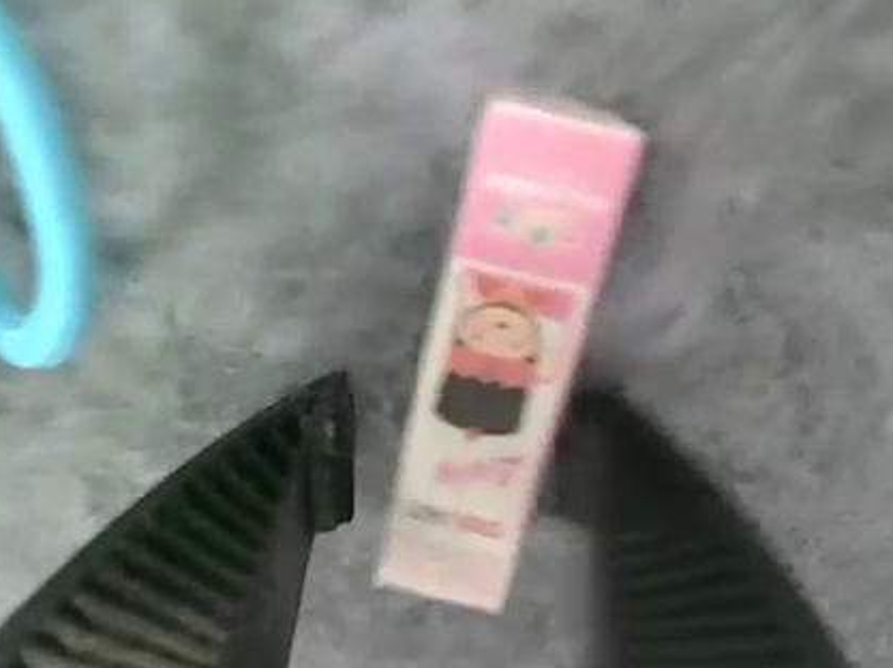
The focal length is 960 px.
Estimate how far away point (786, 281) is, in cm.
12.2
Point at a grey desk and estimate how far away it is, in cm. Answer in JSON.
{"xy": [844, 67], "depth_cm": 11.4}
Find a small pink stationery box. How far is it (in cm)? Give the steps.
Pixel: (515, 279)
Edges: (429, 332), (574, 371)
Size in pixels = sqrt((574 - 429)^2 + (371 - 332)^2) = 150 px
Actual size ≈ 1.7 cm
Distance from the camera = focal length * actual size / size in pixels = 960 * 1.7 / 150 = 10.9 cm
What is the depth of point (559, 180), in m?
0.103
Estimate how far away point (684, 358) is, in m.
0.125
